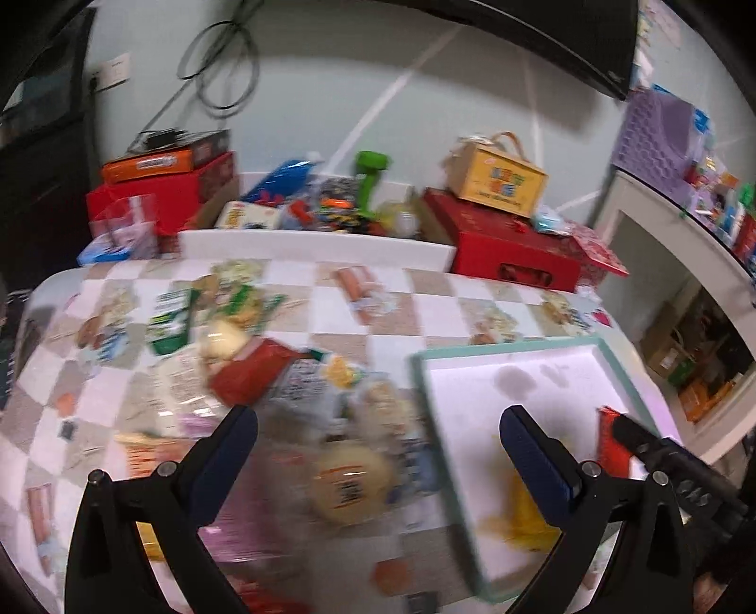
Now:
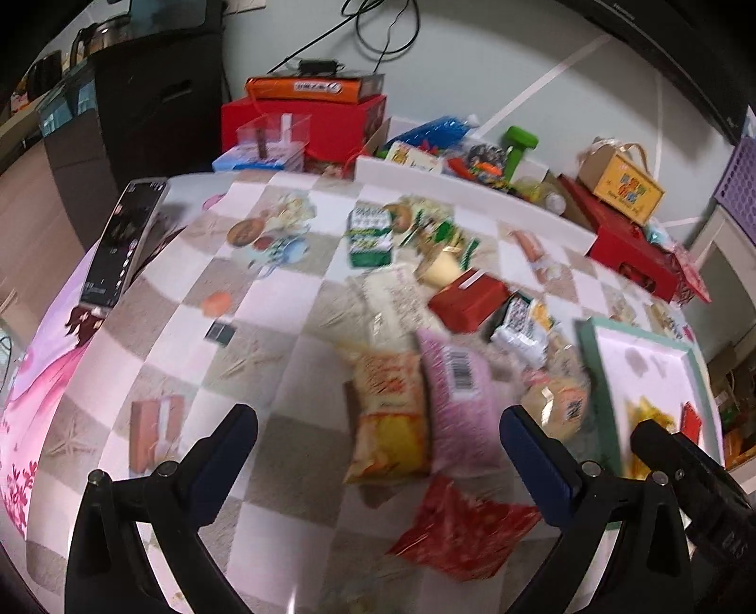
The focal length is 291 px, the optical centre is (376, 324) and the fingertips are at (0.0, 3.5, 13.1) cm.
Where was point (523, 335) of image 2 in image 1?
[304, 403]
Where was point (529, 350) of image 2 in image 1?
[316, 418]
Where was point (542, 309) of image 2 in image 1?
[340, 362]
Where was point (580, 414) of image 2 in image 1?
[367, 493]
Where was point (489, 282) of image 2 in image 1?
[260, 350]
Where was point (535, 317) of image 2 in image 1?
[328, 376]
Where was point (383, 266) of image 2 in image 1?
[178, 350]
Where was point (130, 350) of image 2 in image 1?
[19, 447]
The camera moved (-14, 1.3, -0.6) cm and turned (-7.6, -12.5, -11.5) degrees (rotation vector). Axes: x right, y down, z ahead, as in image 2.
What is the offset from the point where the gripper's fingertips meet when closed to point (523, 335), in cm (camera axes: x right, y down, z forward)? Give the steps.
Same point in image 1: (304, 403)
Lens distortion: too large to triangulate
Estimated depth ≈ 22.7 cm
Right of the camera ≈ 12.6 cm
Down from the camera ≈ 0.9 cm
From the fingertips = (right, down, depth) − fingertips = (12.6, 0.9, 22.7) − (0.0, 3.5, 13.1) = (12.6, -2.6, 9.6) cm
Is that point where the fingertips would close? no
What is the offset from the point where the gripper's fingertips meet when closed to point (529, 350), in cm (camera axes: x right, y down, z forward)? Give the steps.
Same point in image 1: (316, 418)
Lens distortion: too large to triangulate
Estimated depth ≈ 22.5 cm
Right of the camera ≈ 13.2 cm
Down from the camera ≈ 2.2 cm
From the fingertips = (right, down, depth) − fingertips = (13.2, 2.2, 22.5) − (0.0, 3.5, 13.1) = (13.2, -1.3, 9.4) cm
Is that point where the fingertips would close? no
